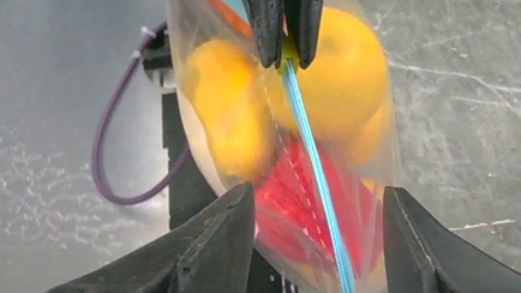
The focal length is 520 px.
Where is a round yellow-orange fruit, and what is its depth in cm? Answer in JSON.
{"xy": [219, 77], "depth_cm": 21.3}
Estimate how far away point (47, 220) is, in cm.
51.8
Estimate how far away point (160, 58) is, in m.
0.585
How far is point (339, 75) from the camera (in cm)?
20.9
